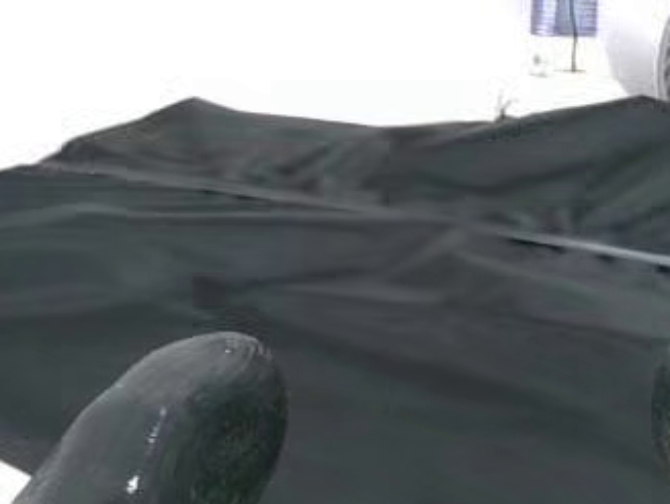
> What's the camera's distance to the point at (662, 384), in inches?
3.8 inches.
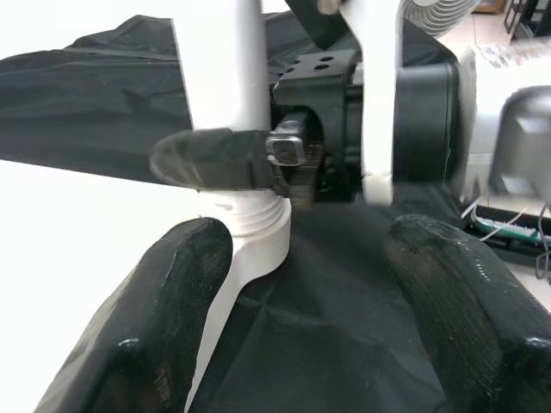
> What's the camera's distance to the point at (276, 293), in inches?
8.8 inches.
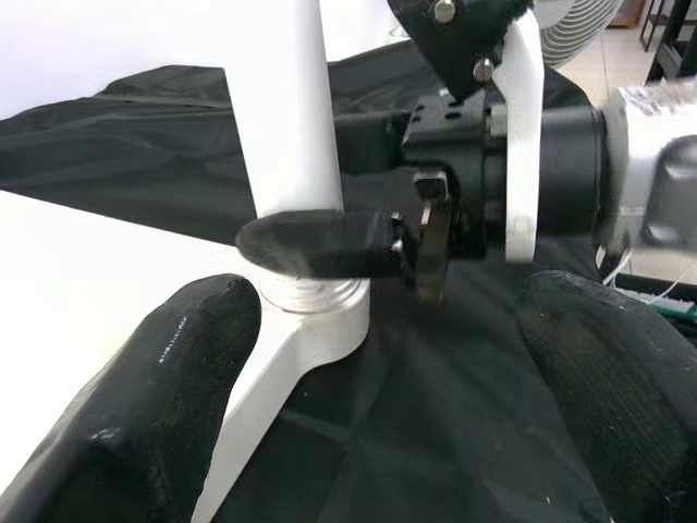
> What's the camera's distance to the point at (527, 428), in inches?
8.0 inches.
